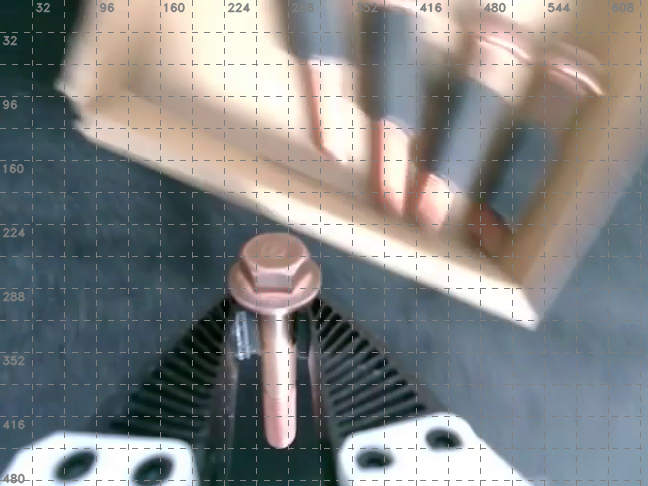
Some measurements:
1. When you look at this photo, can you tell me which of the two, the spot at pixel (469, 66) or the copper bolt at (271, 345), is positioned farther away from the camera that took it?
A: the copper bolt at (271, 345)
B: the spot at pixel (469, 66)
B
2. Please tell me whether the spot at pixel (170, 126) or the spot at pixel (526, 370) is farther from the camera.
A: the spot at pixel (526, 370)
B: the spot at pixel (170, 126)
A
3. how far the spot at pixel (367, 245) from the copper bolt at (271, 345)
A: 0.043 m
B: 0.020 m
A
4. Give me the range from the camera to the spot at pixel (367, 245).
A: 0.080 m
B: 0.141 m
B
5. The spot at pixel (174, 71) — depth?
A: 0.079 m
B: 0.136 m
B
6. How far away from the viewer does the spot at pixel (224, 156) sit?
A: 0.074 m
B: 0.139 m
B
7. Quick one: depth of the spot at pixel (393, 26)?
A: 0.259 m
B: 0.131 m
B
